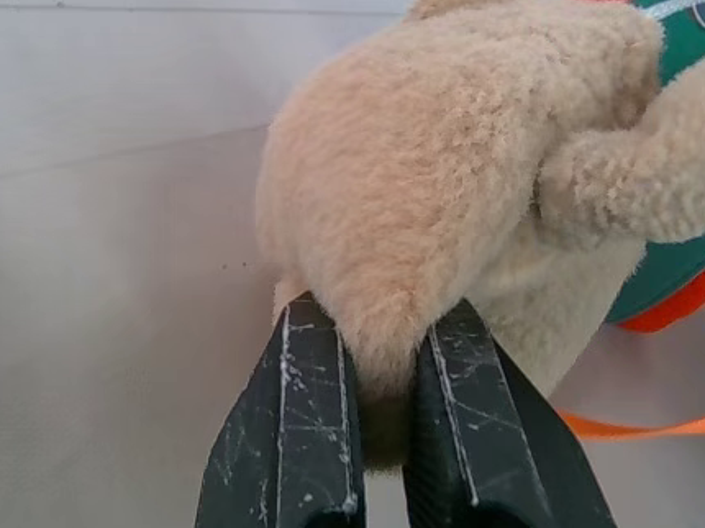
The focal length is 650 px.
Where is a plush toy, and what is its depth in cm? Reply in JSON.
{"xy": [492, 154], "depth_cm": 7.8}
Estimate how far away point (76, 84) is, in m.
0.157
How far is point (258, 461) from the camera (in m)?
0.063
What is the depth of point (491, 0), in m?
0.101
